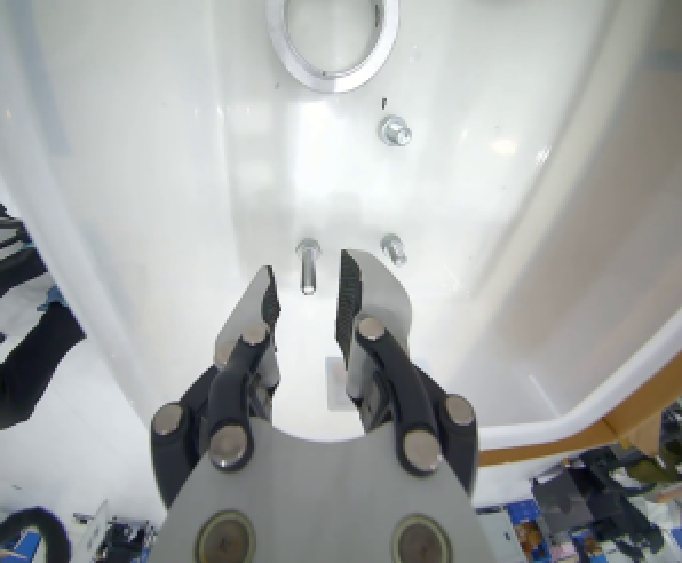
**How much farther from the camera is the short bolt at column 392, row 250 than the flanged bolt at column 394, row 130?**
1.3 inches

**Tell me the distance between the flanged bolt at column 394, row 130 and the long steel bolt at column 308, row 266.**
3.2 inches

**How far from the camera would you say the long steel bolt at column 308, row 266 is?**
5.6 inches

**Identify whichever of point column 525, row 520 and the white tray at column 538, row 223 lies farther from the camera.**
point column 525, row 520

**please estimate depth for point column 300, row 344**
8.5 inches

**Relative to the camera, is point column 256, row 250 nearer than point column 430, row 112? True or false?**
false

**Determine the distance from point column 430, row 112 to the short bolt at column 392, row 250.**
2.9 inches

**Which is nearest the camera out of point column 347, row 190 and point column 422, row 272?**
point column 347, row 190

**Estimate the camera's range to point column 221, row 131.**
4.8 inches

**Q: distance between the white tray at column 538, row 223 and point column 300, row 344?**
7.7 inches

